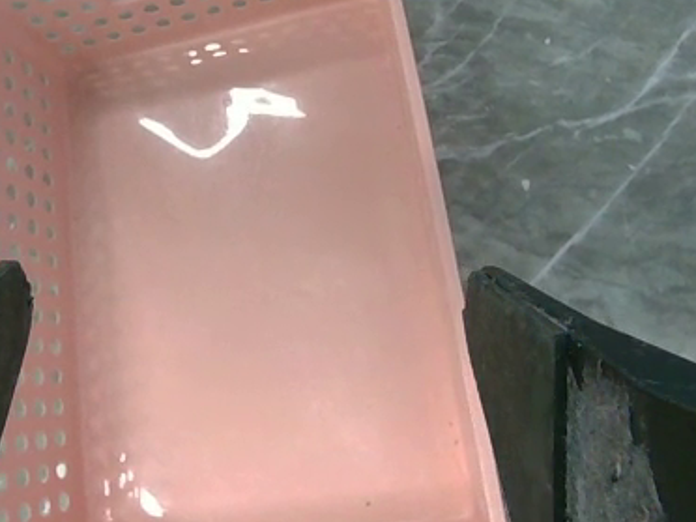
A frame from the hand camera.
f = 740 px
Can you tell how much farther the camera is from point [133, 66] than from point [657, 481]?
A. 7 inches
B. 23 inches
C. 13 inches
C. 13 inches

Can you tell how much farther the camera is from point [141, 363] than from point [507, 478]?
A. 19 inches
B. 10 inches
B. 10 inches

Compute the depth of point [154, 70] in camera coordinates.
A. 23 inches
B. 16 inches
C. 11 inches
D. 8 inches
B. 16 inches

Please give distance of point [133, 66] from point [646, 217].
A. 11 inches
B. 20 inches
A. 11 inches

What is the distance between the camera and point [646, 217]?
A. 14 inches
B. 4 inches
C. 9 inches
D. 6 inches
A. 14 inches

